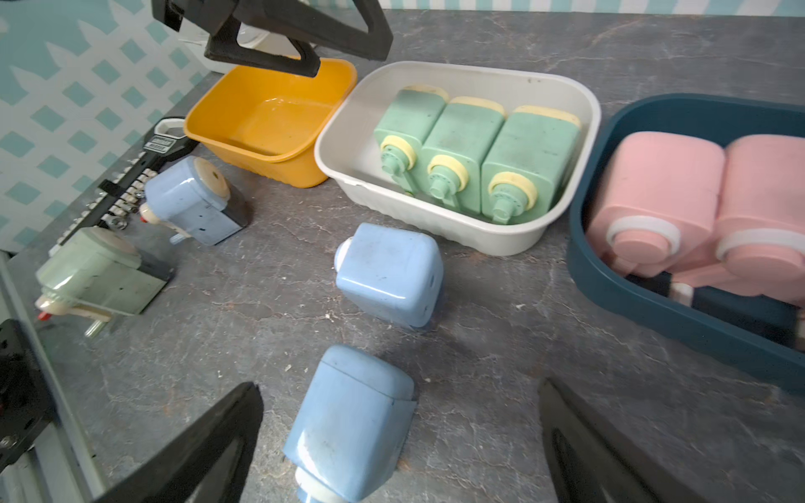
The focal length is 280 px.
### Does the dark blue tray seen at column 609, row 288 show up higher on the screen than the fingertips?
Yes.

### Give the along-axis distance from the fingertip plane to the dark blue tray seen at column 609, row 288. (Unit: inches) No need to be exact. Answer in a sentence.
The along-axis distance from the fingertips to the dark blue tray seen at column 609, row 288 works out to 3in.

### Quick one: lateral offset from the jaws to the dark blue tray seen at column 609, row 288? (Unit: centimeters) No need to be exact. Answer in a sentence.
The side offset from the fingertips to the dark blue tray seen at column 609, row 288 works out to 13cm right.

